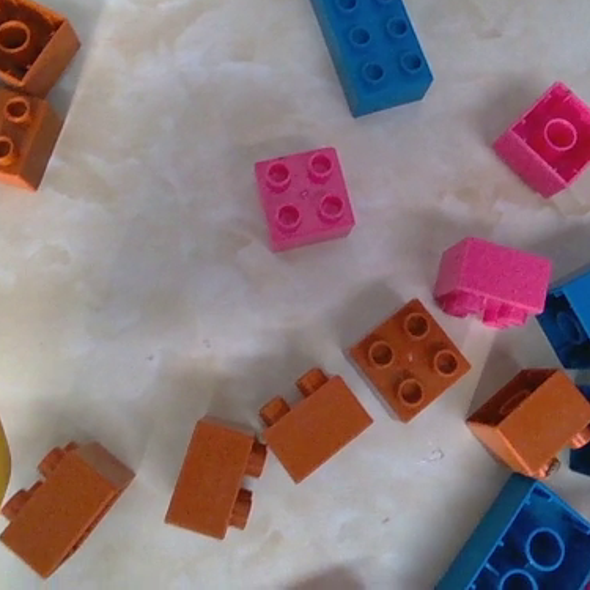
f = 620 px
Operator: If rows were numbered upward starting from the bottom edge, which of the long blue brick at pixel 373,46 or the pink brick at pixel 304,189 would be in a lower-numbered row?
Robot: the pink brick
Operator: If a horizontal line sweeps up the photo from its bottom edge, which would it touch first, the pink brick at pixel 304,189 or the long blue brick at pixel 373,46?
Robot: the pink brick
